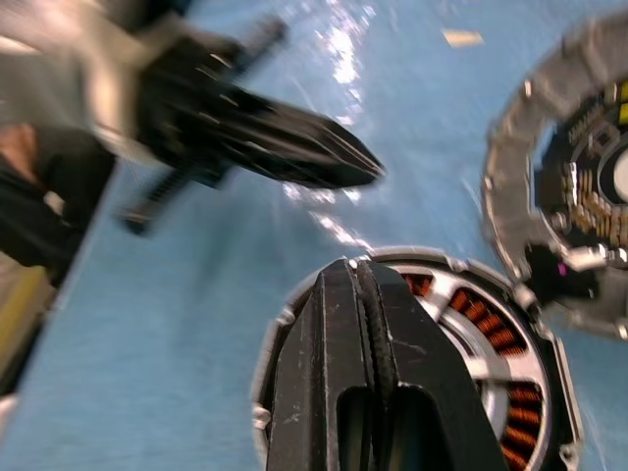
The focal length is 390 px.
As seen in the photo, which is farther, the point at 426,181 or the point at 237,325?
the point at 426,181

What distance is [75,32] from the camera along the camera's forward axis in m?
0.134

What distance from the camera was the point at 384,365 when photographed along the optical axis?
0.063 metres

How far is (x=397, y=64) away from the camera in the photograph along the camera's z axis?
31.4cm

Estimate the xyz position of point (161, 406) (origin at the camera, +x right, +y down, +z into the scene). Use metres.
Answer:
(-0.067, 0.077, 0.173)

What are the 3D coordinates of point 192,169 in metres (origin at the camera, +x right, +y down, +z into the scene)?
(-0.051, -0.029, 0.169)

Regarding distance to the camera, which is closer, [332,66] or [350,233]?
[350,233]

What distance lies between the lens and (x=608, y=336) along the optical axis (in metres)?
0.104

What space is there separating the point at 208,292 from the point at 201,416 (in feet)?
0.211

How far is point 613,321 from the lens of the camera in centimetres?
10.3

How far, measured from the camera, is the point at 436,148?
0.782ft

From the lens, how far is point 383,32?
355 millimetres

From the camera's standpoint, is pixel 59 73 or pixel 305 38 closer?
pixel 59 73

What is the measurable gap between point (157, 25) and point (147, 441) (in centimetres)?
17.2

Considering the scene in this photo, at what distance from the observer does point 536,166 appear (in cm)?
12.3

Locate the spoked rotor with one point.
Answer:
(460, 323)

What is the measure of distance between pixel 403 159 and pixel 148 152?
0.147 meters

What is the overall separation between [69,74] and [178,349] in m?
0.128
